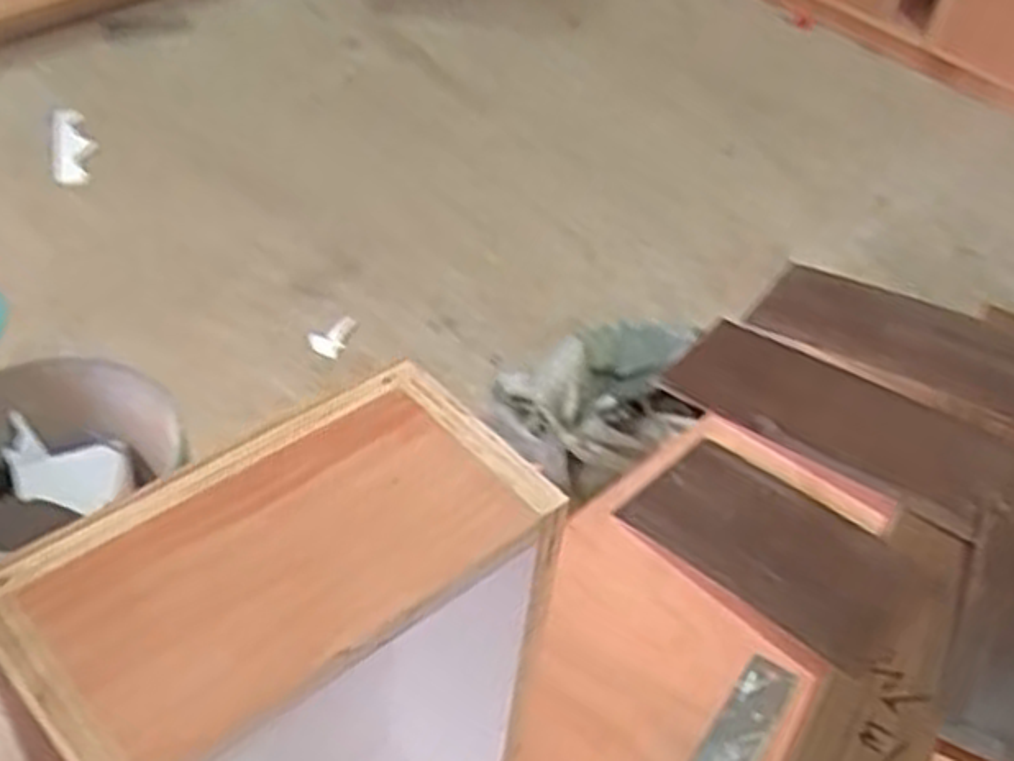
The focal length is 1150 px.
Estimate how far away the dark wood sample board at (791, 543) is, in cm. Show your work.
Opposite edges: (663, 471), (911, 640)
Real span ≈ 29.5 cm
Span in the image = √((911 − 663)² + (640 − 471)²) = 300 px
Depth = focal length × real span / span in the image = 1150 × 29.5 / 300 = 113.1 cm
